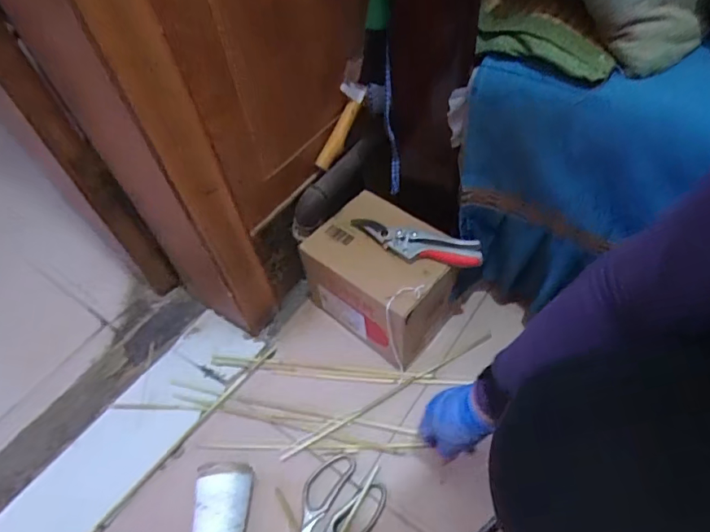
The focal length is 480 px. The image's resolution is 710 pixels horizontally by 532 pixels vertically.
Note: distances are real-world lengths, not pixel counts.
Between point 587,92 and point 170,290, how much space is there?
28.92 inches

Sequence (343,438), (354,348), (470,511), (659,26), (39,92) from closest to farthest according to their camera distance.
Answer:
(659,26), (39,92), (470,511), (343,438), (354,348)

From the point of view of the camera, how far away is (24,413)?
811 millimetres

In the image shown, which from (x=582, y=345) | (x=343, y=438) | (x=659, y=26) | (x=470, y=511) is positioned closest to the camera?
(x=582, y=345)

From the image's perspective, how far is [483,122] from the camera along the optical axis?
55.1 cm

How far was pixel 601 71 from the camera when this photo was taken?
0.48 metres

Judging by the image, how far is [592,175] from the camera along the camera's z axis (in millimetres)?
526

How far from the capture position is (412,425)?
0.69 meters

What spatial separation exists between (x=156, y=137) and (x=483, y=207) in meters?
0.41

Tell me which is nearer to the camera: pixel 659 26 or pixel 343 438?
pixel 659 26

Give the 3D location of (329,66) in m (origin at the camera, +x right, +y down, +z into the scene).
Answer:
(-0.047, -0.377, 0.920)

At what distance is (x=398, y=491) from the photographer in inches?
25.42

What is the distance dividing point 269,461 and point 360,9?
680mm

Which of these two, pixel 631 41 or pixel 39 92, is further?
pixel 39 92

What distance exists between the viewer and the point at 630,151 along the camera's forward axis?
1.646ft

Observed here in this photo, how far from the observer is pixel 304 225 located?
2.429 ft

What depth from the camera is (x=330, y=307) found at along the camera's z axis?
79.7 centimetres

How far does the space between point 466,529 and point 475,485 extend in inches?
2.11

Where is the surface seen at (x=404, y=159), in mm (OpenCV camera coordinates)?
(89, -190, 859)

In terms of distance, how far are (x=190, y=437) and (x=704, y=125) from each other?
2.501 ft

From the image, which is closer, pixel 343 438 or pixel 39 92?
pixel 39 92

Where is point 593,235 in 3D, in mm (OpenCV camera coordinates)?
(293, -37, 578)

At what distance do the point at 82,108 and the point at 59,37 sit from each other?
8.9cm
